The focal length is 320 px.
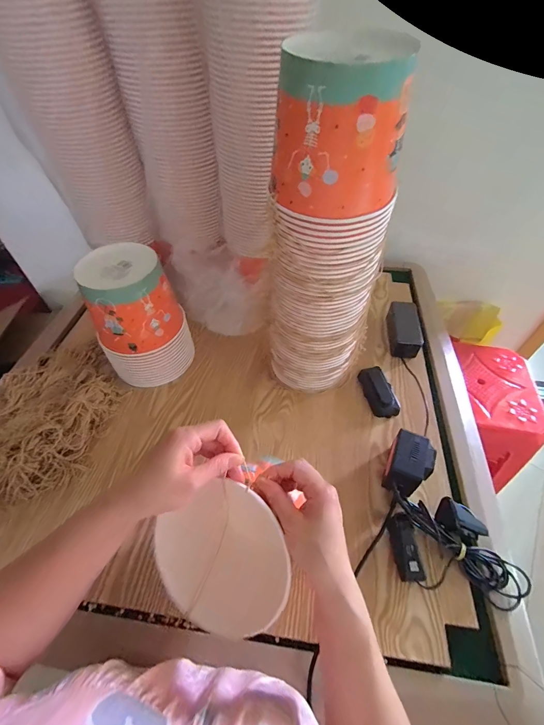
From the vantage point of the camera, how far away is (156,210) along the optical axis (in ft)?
2.12

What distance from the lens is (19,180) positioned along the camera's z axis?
1.25 meters

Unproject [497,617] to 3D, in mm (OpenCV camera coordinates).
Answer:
(292, 331, 416)

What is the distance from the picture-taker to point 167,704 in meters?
0.27

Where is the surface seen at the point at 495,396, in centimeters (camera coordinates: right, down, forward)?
(58.2, 8.8, 83.9)

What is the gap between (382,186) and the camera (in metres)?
0.36

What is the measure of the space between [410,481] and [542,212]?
0.94 metres

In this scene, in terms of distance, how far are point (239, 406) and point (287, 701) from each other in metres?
0.40

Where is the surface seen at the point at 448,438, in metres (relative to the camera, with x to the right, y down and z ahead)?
(0.317, 0.136, 0.576)

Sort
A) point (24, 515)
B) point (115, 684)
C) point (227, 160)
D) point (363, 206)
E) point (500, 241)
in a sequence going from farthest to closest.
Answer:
1. point (500, 241)
2. point (227, 160)
3. point (24, 515)
4. point (363, 206)
5. point (115, 684)

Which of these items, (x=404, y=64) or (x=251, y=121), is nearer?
(x=404, y=64)

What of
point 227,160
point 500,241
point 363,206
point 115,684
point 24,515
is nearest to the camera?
point 115,684

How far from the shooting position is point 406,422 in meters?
0.60

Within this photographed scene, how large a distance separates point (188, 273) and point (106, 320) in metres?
0.26

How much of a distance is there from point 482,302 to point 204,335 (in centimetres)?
96.8

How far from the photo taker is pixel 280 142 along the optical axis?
1.134 feet

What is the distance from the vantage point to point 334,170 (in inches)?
13.05

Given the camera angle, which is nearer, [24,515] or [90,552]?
[90,552]

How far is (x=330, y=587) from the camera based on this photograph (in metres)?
0.28

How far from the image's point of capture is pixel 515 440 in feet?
2.60

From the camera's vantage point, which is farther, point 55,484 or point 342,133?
point 55,484

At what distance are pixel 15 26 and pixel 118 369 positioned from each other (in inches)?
20.38

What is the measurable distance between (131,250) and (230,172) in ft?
0.80
